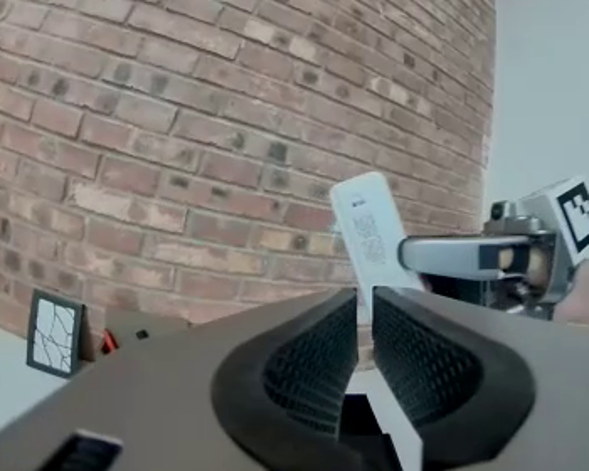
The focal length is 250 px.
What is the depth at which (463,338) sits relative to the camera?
6.0cm

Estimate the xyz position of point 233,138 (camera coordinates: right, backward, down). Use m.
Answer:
(-0.125, -0.477, -0.180)

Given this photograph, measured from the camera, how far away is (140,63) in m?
0.397

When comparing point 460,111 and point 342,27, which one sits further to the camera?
point 460,111

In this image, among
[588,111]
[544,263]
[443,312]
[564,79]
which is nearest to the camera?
[443,312]

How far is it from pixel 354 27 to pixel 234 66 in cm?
31.1

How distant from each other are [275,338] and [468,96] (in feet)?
2.948

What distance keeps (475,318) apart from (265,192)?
477mm

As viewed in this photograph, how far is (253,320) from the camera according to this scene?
91mm

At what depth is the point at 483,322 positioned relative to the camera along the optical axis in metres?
0.065

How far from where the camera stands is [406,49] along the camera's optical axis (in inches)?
20.32

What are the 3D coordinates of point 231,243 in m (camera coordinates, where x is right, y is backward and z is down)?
(-0.124, -0.525, 0.017)

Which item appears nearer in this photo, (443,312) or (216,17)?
(443,312)

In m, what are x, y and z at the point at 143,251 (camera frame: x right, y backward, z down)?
(-0.285, -0.486, 0.039)

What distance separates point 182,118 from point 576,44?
3.762ft

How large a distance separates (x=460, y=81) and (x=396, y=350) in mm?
856

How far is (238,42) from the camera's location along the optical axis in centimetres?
42.8

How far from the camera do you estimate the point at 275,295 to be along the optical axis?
1.886 ft

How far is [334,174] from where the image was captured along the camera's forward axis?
546mm

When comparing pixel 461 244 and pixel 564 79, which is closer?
pixel 461 244

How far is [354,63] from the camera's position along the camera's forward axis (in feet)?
1.621

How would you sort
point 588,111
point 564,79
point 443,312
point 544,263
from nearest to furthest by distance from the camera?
1. point 443,312
2. point 544,263
3. point 588,111
4. point 564,79

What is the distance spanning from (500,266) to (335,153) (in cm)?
43.9
